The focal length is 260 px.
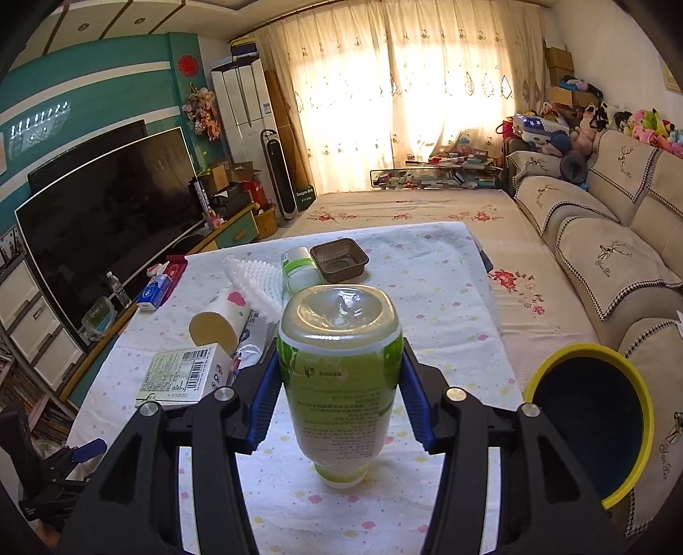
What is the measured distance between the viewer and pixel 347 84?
6.975 ft

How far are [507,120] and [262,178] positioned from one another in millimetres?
2494

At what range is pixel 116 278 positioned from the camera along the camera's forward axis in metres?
1.071

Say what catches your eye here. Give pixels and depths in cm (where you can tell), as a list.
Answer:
- bottle (340, 376): 9.1 cm
- bin (589, 423)

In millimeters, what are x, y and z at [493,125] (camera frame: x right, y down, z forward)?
(1533, -1525, 1945)

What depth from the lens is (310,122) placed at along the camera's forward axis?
2.459 metres

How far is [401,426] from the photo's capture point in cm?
19.3

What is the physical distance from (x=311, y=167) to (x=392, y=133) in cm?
96.6

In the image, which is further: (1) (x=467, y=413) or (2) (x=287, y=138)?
(2) (x=287, y=138)

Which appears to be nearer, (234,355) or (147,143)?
(234,355)

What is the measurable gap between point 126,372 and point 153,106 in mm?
2345

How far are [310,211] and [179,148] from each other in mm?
1270

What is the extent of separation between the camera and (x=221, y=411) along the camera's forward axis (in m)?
0.066

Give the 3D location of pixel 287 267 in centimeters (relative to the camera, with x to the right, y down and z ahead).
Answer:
(-6.9, -1.6, 34.4)

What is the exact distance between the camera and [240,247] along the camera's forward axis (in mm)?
476

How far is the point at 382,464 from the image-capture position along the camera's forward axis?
168 millimetres

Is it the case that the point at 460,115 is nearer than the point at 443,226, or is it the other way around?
the point at 443,226

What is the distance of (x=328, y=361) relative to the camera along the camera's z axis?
90 millimetres
